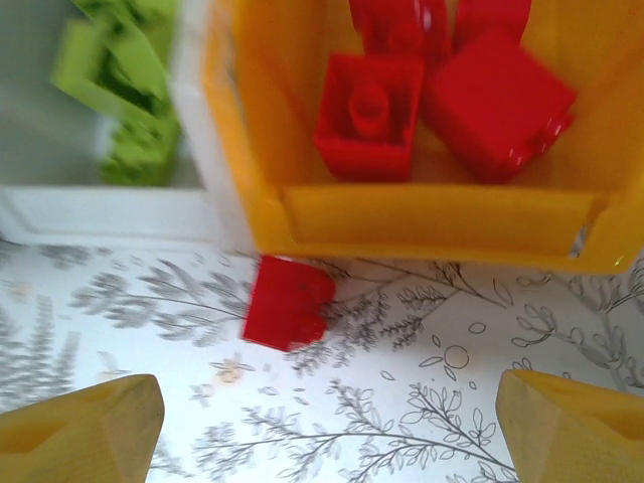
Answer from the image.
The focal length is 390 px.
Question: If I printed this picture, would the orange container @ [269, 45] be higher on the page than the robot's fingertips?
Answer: yes

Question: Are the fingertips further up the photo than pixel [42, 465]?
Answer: yes

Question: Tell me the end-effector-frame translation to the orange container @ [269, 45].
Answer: left 1.7 centimeters, up 7.5 centimeters, forward 6.1 centimeters

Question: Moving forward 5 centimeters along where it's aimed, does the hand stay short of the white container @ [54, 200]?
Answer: yes

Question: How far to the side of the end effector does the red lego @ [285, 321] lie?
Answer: left 1.5 centimeters

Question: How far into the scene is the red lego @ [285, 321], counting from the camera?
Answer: approximately 13.8 centimeters

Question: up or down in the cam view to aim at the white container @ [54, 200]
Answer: up

